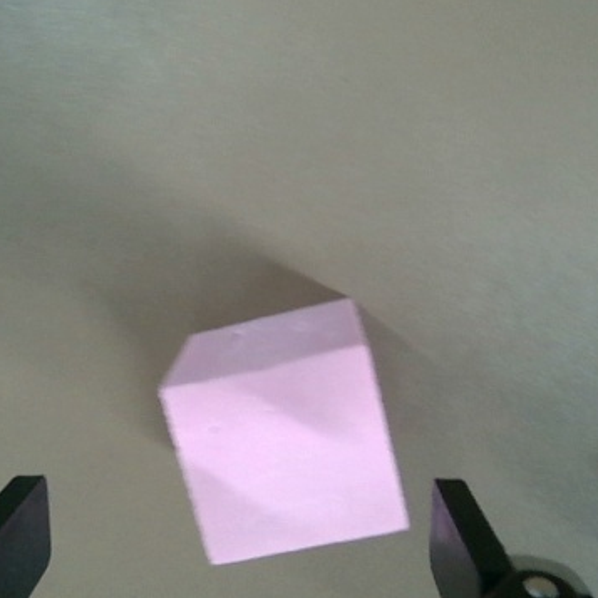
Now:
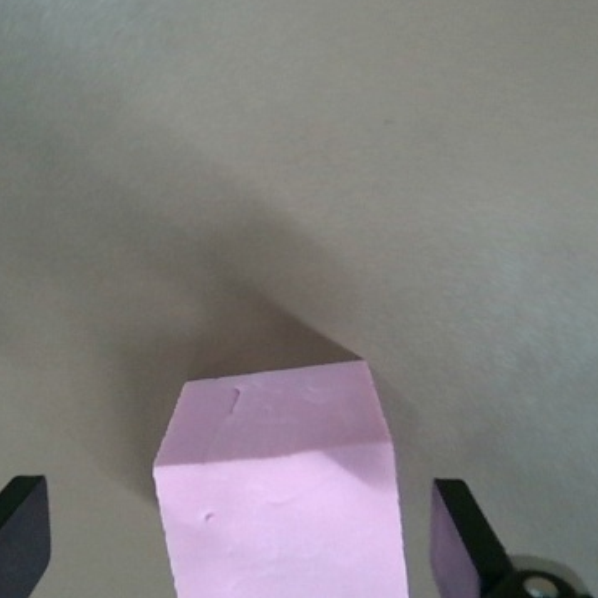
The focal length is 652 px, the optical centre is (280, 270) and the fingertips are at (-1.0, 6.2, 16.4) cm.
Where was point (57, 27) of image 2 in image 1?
[50, 32]
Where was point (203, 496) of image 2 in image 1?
[207, 411]
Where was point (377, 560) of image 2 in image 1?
[369, 457]
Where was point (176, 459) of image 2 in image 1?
[181, 382]
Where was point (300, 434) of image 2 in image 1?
[290, 353]
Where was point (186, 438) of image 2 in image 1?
[191, 369]
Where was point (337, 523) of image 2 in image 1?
[329, 425]
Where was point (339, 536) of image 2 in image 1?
[332, 437]
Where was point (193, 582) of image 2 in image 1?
[206, 490]
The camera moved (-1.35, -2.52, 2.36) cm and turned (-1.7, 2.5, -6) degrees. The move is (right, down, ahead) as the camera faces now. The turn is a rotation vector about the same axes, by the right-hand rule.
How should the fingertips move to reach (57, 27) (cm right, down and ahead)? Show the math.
Match in image 1: (50, 32)
Lens distortion: small
Corrected for the turn = (50, 32) rotated by (1.7, -2.5, 6) degrees = (43, -19)
Shift in y = -19 - 27 = -46 px
Pixels from centre = -19 - 270 = -289 px
Depth = (focal length · move down - pixels from centre · move ahead) / shift = (652 · (-2.52) - (-289) · 2.36) / (-46) = (-1643.04 - (-682.04)) / (-46) = -961 / (-46) = 20.9 cm
Right of the camera = (x - centre x) · depth / focal length = (57 - 280) · 20.9 / 652 = -7.1 cm
Down from the camera = (y - centre y) · depth / focal length = (27 - 270) · 20.9 / 652 = -7.8 cm
From the fingertips = (right, down, depth) - fingertips = (-7.1, -7.8, 20.9) - (-1.0, 6.2, 16.4) = (-6.1, -14.0, 4.5) cm
Between the fingers? no
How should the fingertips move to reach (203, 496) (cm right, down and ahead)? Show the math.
Match in image 1: (207, 411)
Lens distortion: small
Corrected for the turn = (207, 411) rotated by (1.7, -2.5, 6) degrees = (165, 382)
Shift in y = 382 - 496 = -114 px
Pixels from centre = 382 - 270 = 112 px
Depth = (focal length · move down - pixels from centre · move ahead) / shift = (652 · (-2.52) - 112 · 2.36) / (-114) = (-1643.04 - 264.32) / (-114) = -1907.36 / (-114) = 16.7 cm
Right of the camera = (x - centre x) · depth / focal length = (203 - 280) · 16.7 / 652 = -2.0 cm
Down from the camera = (y - centre y) · depth / focal length = (496 - 270) · 16.7 / 652 = 5.8 cm
From the fingertips = (right, down, depth) - fingertips = (-2.0, 5.8, 16.7) - (-1.0, 6.2, 16.4) = (-1.0, -0.4, 0.3) cm
Between the fingers? yes
